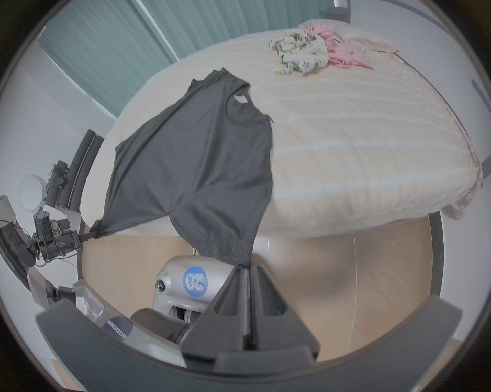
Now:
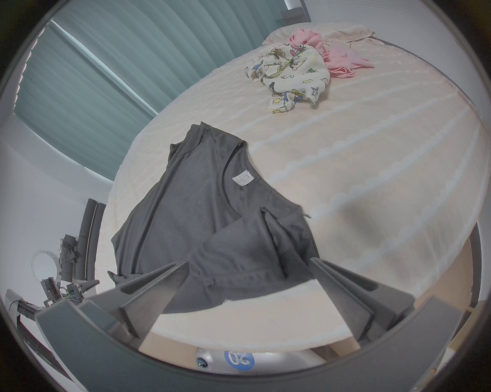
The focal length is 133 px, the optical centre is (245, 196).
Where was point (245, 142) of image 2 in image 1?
[249, 84]
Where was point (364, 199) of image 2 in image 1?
[310, 121]
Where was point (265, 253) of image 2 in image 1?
[240, 134]
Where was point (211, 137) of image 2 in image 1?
[226, 78]
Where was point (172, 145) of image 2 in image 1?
[193, 80]
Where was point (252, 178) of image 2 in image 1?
[246, 101]
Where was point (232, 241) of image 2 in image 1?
[221, 129]
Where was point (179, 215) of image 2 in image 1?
[187, 120]
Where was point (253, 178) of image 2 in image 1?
[247, 102]
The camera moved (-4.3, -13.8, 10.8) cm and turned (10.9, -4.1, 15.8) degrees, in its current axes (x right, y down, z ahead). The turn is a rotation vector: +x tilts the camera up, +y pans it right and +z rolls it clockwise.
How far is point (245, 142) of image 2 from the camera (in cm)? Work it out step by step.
Match in image 1: (249, 84)
Lens distortion: too large to triangulate
Estimated depth: about 24.6 cm
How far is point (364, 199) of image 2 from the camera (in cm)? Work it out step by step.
Match in image 1: (310, 121)
Lens distortion: too large to triangulate
Estimated depth: about 13.2 cm
